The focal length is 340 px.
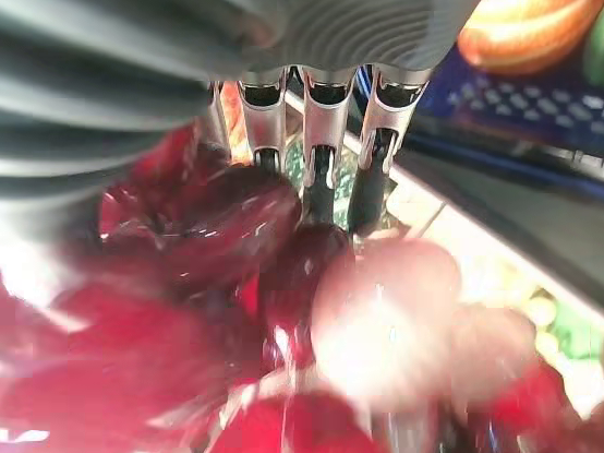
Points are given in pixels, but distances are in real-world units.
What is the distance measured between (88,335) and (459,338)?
9.1cm

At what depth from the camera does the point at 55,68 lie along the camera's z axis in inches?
1.62

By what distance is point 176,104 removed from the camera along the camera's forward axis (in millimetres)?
57

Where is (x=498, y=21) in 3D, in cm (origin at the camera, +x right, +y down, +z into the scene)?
(17.0, -17.7, 31.9)

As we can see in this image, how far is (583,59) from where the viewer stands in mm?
333

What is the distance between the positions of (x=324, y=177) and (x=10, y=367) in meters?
0.12

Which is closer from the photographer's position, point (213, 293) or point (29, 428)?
point (29, 428)

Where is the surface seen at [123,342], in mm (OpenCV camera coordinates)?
(-38, 24, 71)

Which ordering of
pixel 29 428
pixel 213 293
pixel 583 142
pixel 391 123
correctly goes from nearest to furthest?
pixel 29 428 → pixel 213 293 → pixel 391 123 → pixel 583 142

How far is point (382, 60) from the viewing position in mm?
83

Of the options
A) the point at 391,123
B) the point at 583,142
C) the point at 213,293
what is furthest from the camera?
the point at 583,142

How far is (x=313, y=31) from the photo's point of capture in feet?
0.22

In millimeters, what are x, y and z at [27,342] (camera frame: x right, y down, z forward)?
(-55, 23, 67)

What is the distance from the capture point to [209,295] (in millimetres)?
91

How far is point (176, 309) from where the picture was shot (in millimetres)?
79

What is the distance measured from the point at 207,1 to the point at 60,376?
72 mm

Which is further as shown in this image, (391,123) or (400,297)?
(391,123)

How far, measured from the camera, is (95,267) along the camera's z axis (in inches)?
2.80

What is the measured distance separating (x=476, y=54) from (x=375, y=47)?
347mm

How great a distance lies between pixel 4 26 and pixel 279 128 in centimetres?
9.8

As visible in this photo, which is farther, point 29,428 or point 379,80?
point 379,80

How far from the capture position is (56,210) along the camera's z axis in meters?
0.06
